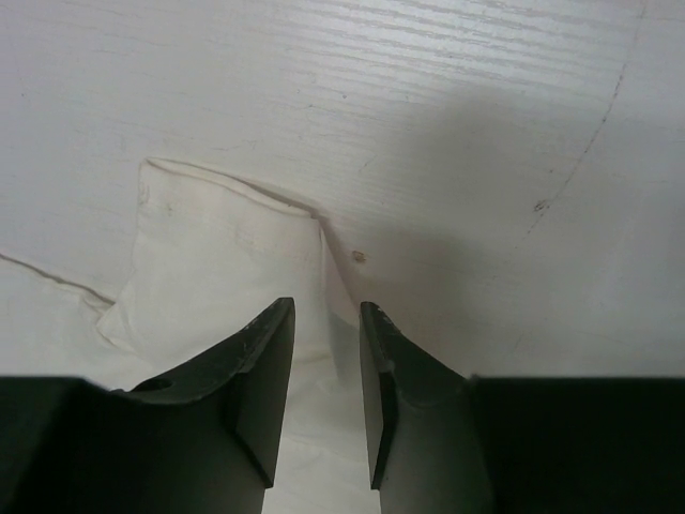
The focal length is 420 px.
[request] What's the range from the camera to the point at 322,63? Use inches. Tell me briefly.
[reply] From the viewpoint of this photo, the point at 322,63 is 6.1 inches away.
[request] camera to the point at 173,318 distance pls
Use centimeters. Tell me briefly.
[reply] Measured from the camera, the point at 173,318 is 22.1 centimeters away.
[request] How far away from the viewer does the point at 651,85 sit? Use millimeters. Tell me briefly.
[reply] The range from the camera to the point at 651,85 is 133 millimeters.
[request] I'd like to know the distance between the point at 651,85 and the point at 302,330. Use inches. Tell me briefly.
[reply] Measured point to point, the point at 651,85 and the point at 302,330 are 6.5 inches apart.
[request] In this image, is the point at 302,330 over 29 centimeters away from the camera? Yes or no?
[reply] No
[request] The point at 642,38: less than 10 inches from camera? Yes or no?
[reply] Yes
